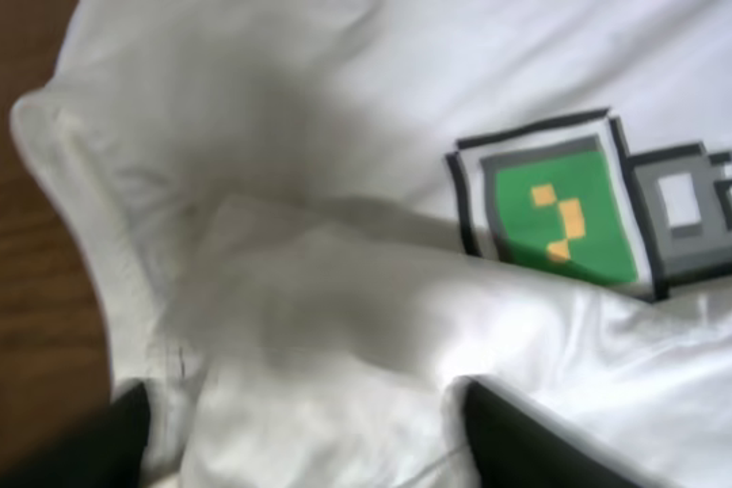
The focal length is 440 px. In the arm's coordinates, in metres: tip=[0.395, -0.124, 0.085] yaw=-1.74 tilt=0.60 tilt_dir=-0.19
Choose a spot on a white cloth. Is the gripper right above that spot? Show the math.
White cloth: at (297, 102)
Spot straight below the gripper: (302, 357)
Offset right in the picture ~ -0.004 m
Offset up in the picture ~ 0.112 m
Picture right, in the arm's axes = (cos(yaw), sin(yaw)) = (cos(-1.74), sin(-1.74)) = (-0.168, -0.986)
Picture up, in the arm's axes = (-sin(yaw), cos(yaw)) = (0.986, -0.168)
Move = offset right * picture right + offset up * picture up = -0.004 * (-0.168, -0.986) + 0.112 * (0.986, -0.168) = (0.111, -0.015) m
New position = tip + move = (0.395, -0.124) + (0.111, -0.015) = (0.506, -0.139) m
Distance to move = sqrt(0.111**2 + (-0.015)**2) = 0.112 m
Lined up (within 0.02 m)? 0.112 >= 0.02, so no
